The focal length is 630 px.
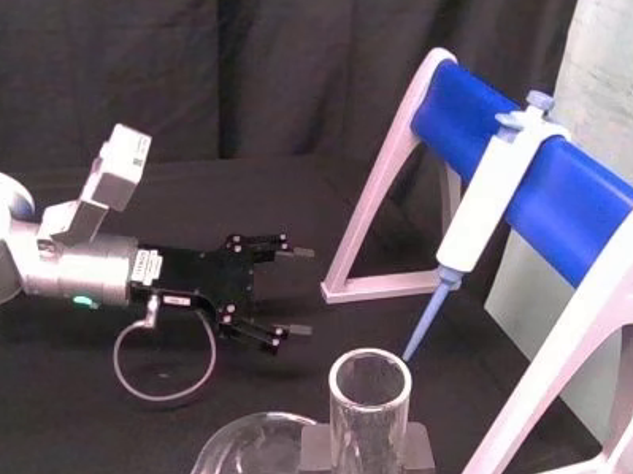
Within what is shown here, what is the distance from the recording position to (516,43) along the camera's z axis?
86.4 centimetres

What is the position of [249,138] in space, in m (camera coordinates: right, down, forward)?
(-0.100, -0.147, 0.943)

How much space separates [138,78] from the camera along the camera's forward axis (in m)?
0.829

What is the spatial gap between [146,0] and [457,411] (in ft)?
1.969

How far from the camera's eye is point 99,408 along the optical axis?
1.740ft

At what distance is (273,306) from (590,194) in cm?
37.0

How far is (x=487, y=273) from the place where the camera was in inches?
44.36

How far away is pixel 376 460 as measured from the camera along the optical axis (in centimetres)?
13.1

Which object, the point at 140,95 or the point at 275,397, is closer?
the point at 275,397

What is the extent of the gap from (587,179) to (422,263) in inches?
15.09

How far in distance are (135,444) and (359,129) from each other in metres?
0.617

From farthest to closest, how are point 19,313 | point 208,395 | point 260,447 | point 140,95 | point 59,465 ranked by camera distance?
point 140,95, point 19,313, point 208,395, point 59,465, point 260,447

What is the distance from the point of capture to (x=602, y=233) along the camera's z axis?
0.381 metres

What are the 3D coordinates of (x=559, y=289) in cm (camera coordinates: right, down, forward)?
(39.1, 8.5, 100.2)

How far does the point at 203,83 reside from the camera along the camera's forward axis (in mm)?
858

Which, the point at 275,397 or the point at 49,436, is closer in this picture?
the point at 49,436

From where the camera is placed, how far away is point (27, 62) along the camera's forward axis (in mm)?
783

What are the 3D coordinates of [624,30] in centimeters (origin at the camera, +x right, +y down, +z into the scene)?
(40.6, -27.2, 82.4)

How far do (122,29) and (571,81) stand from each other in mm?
635

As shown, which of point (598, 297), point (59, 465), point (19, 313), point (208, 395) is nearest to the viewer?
point (598, 297)

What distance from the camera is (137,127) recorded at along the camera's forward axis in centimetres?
87.1

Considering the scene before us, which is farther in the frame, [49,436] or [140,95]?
[140,95]

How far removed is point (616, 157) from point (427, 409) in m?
0.499
